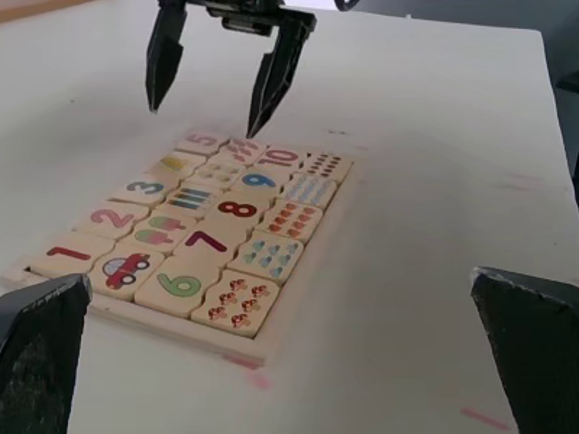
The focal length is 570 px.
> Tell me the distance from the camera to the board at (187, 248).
It's roughly 27.5 centimetres from the lens.
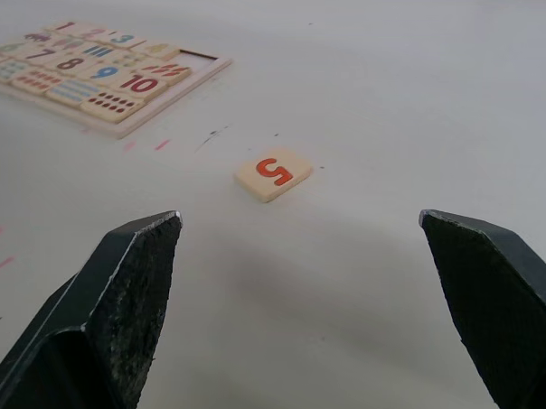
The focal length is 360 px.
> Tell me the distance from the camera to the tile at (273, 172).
It's roughly 18.6 centimetres from the lens.
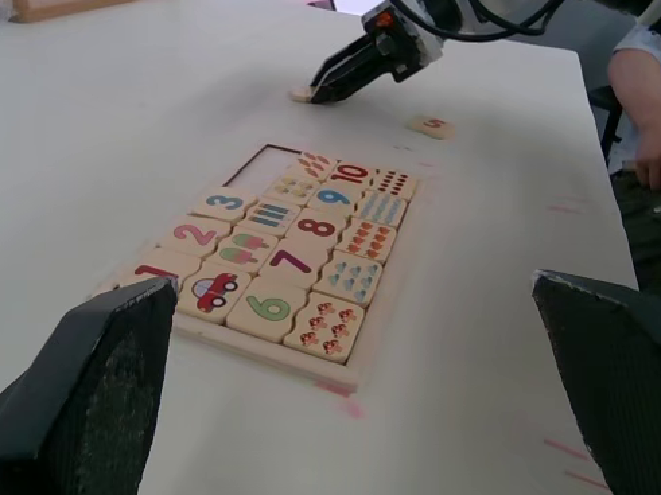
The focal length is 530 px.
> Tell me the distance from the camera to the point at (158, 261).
It's roughly 25.9 centimetres from the lens.
